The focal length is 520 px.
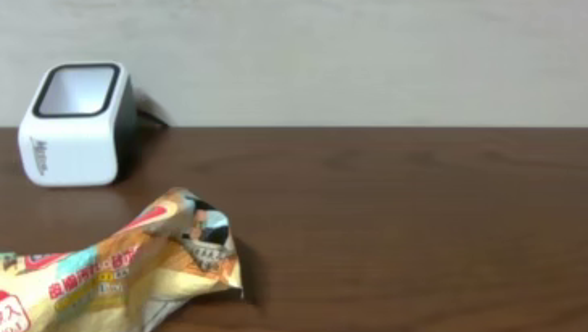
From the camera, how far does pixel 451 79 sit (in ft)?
1.901

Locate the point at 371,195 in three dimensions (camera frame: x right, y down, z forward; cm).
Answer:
(7.0, 2.7, 46.9)

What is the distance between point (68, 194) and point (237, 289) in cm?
21.9

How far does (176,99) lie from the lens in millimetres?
607

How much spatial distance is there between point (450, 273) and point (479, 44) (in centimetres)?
29.6

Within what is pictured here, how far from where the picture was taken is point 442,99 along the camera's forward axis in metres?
0.590

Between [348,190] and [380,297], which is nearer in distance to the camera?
[380,297]

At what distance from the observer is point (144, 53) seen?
0.585 metres

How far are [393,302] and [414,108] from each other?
0.307 m

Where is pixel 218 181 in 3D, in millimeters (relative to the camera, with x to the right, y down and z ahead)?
(-72, 15, 504)

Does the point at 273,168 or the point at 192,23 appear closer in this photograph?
the point at 273,168

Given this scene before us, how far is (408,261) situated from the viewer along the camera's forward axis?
15.04 inches

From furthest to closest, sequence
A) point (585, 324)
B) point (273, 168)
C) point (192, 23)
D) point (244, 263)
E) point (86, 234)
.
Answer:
1. point (192, 23)
2. point (273, 168)
3. point (86, 234)
4. point (244, 263)
5. point (585, 324)

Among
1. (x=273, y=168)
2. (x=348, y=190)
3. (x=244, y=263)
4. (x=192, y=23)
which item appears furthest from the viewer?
(x=192, y=23)

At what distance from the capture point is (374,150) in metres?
0.552

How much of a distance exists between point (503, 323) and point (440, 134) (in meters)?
0.299

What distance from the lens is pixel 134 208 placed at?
464 millimetres

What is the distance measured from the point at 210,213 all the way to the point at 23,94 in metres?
0.367

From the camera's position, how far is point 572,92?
57.8 centimetres

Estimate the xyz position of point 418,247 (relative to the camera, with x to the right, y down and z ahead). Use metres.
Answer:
(0.096, 0.063, 0.396)

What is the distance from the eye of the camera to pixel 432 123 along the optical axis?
23.76 inches

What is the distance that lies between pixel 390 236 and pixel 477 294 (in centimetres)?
8.7

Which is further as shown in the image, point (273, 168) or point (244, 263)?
point (273, 168)
